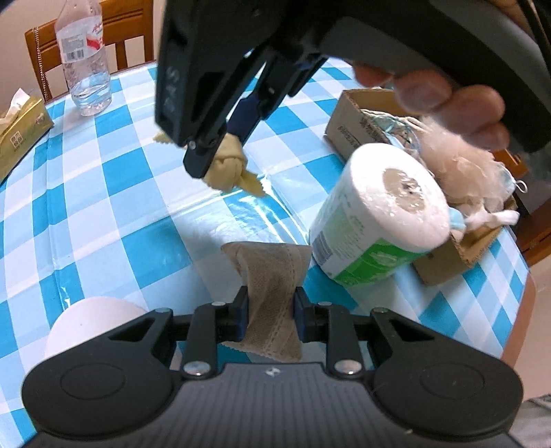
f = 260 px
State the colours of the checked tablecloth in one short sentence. The tablecloth is blue and white.
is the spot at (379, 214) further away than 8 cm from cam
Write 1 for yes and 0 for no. 1
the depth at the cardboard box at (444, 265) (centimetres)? The cardboard box at (444, 265) sits 22.3 cm from the camera.
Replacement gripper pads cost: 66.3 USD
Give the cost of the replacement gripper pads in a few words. 66.3 USD
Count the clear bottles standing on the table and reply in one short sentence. There is one clear bottle.
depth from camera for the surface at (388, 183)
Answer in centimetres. The camera sees the surface at (388, 183) at a depth of 17.9 cm.
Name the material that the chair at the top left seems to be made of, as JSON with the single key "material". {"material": "wood"}
